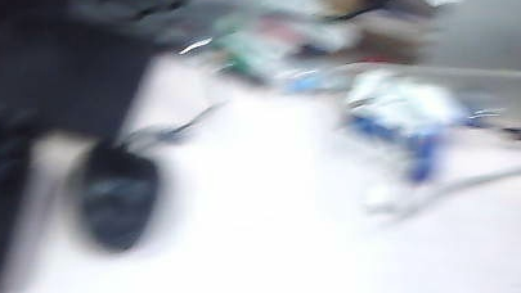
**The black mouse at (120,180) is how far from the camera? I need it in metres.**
0.384 m.

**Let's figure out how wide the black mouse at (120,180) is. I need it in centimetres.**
4.7 cm.

